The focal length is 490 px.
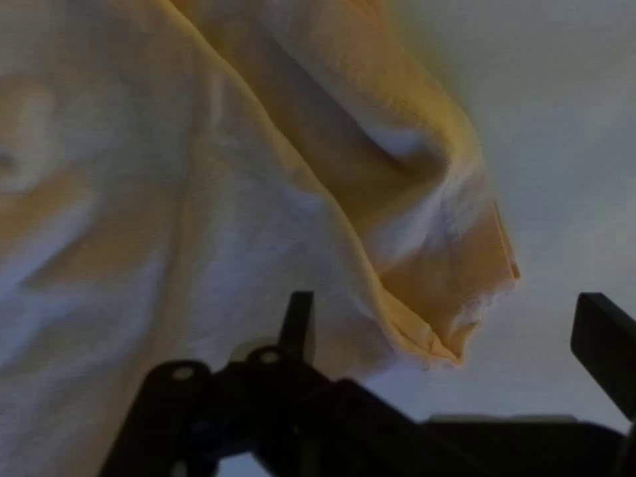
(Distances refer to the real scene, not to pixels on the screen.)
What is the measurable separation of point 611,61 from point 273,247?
0.144 metres

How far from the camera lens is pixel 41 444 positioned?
21.9 centimetres

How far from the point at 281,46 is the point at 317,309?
0.102m

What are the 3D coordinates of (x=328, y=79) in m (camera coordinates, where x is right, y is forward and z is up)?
(0.004, 0.175, 0.057)

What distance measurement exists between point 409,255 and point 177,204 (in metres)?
0.094

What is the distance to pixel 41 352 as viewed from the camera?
0.685 ft

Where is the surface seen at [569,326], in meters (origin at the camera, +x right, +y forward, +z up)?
(0.108, 0.202, -0.038)

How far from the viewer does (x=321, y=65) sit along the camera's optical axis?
173 millimetres

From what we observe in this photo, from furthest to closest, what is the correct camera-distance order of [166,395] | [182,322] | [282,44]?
[182,322], [282,44], [166,395]

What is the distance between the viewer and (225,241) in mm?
193

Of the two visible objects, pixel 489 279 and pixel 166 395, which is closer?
pixel 166 395

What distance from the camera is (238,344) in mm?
206

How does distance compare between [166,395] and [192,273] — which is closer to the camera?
[166,395]

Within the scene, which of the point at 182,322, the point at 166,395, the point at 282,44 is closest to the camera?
the point at 166,395

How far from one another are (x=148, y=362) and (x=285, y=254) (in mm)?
75

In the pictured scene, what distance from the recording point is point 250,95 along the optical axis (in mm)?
179

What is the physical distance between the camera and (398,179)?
0.611ft

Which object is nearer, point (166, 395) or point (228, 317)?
point (166, 395)

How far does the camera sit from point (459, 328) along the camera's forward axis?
197 mm

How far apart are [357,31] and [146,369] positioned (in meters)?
0.159

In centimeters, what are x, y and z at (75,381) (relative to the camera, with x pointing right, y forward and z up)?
(-10.2, 21.3, -6.0)

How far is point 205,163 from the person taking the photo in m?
0.189

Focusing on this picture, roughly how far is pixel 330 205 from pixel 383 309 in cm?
4.5
